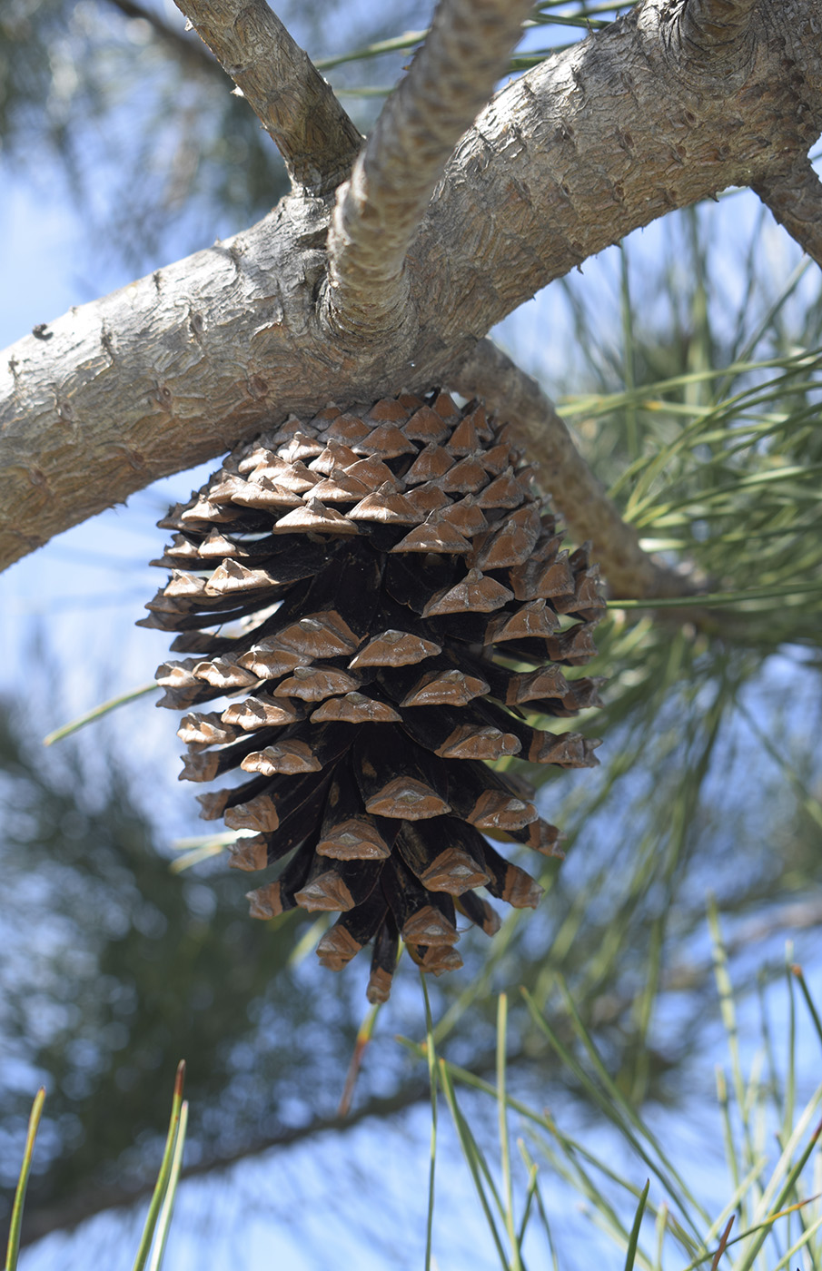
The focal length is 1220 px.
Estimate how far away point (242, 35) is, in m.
0.23
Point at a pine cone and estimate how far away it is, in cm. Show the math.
Position in the image: (375, 666)
Opposite edges: (365, 407), (386, 997)
Size in pixels = √((386 - 365)² + (997 - 407)²) = 590 px
Real size ≈ 12.0 cm
Distance = focal length × real size / size in pixels = 1220 × 12.0 / 590 = 24.8 cm
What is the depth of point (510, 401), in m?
0.29
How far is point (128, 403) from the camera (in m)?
0.25
